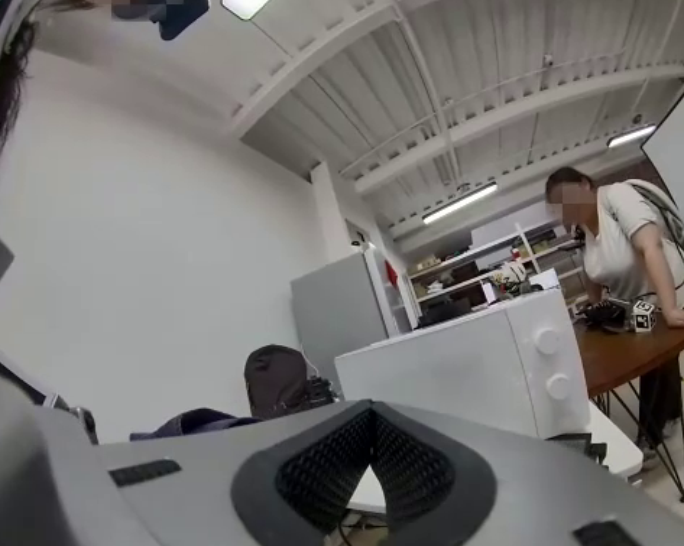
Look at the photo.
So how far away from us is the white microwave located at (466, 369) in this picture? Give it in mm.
Maybe 303 millimetres.
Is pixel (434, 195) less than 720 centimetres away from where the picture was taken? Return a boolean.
True
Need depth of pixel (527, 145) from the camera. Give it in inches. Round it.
Around 90 inches.
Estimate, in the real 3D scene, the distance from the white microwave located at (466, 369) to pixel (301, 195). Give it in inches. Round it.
Around 79 inches, point to point.
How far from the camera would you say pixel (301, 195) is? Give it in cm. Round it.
About 201 centimetres.
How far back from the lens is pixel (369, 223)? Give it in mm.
Close to 2552 millimetres.
